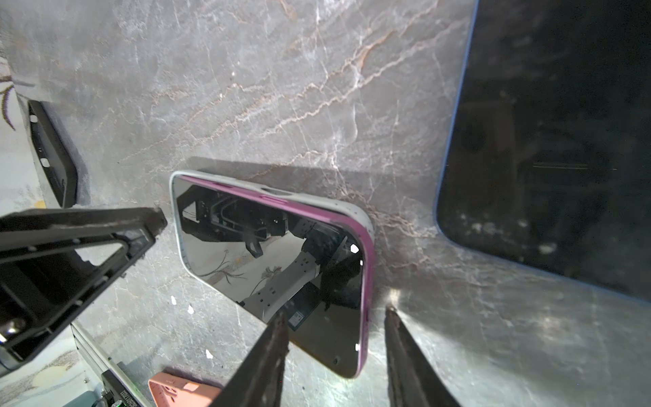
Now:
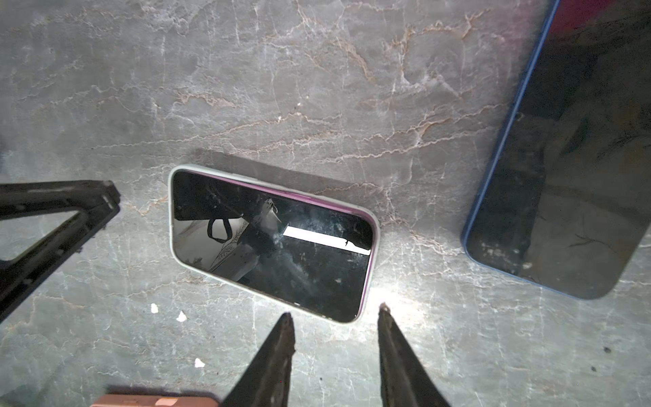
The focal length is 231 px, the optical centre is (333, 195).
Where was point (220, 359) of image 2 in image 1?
[221, 353]
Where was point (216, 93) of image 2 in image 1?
[174, 86]
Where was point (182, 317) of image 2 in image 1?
[191, 310]
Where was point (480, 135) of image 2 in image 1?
[442, 42]
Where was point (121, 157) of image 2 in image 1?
[133, 166]
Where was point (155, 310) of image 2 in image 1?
[174, 302]
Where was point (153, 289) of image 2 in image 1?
[170, 282]
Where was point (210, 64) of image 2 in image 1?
[165, 59]
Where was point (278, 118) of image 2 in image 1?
[220, 96]
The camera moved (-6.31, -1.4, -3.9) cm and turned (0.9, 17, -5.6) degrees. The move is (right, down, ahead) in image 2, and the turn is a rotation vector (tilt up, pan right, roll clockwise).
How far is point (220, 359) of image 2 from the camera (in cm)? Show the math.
Same point in image 1: (221, 353)
Lens distortion: small, but non-square pixels can throw off triangulation
Depth by eye ≈ 19.3 cm
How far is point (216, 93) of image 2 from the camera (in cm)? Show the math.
Same point in image 1: (174, 86)
Lens distortion: small, but non-square pixels can throw off triangulation
Depth by eye ≈ 16.1 cm
